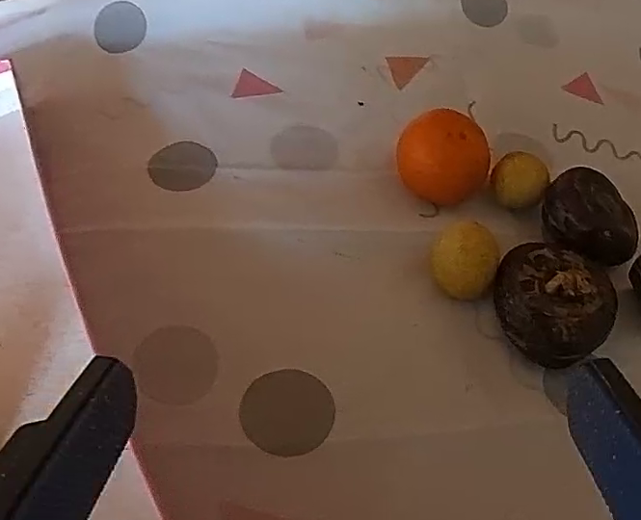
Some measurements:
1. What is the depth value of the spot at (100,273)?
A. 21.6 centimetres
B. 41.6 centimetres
A.
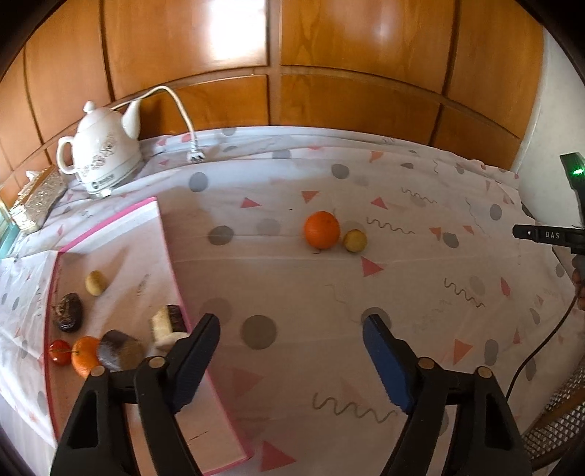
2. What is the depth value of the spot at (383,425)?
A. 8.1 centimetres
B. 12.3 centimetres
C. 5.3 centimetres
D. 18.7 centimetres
B.
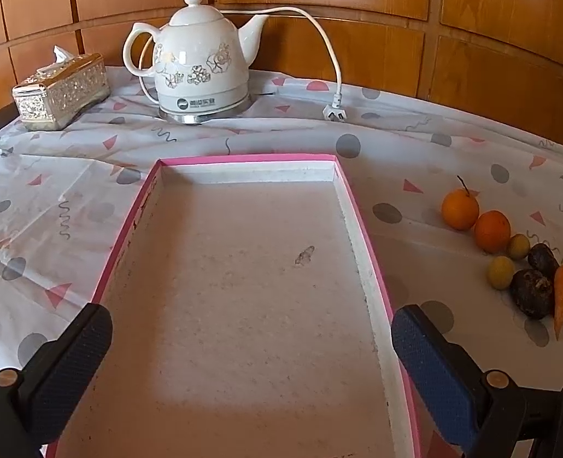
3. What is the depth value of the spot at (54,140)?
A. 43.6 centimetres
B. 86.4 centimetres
A.
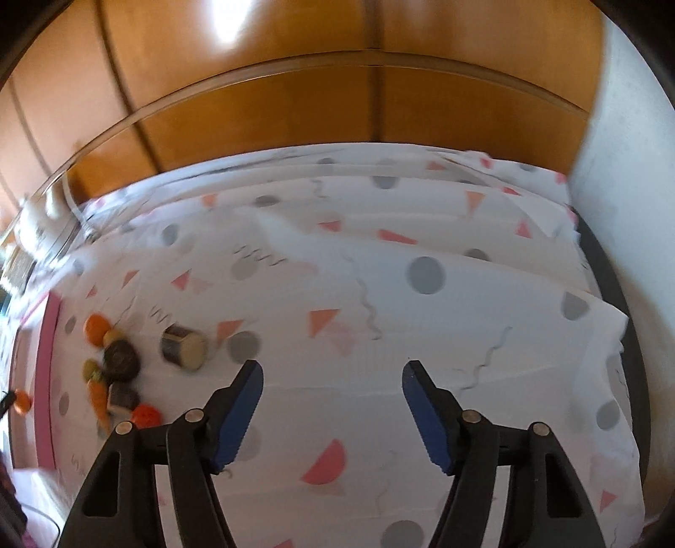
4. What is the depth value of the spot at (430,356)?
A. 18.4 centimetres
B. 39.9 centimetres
A.
